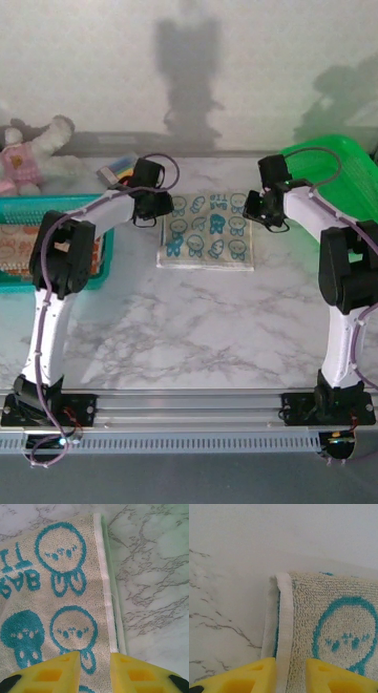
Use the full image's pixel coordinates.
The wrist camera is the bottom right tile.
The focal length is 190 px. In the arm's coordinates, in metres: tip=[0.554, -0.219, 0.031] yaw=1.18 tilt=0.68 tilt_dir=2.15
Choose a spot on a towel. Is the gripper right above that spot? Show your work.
Towel: pixel (354, 628)
Going straight down, the gripper lands at: (288, 666)
Gap right in the picture ~ 0.042 m
Gap up in the picture ~ 0.018 m
Picture right, in the arm's axes = (cos(yaw), sin(yaw)) = (cos(1.18), sin(1.18)) = (0.381, 0.925)
Picture up, in the arm's axes = (-sin(yaw), cos(yaw)) = (-0.925, 0.381)
Move = gap right * picture right + gap up * picture up = 0.042 * (0.381, 0.925) + 0.018 * (-0.925, 0.381) = (-0.001, 0.046) m
Target = tip + move = (0.554, -0.219) + (-0.001, 0.046) = (0.553, -0.173) m
Distance to move = sqrt((-0.001)**2 + 0.046**2) = 0.046 m
Lined up (within 0.02 m)? 0.046 >= 0.02, so no
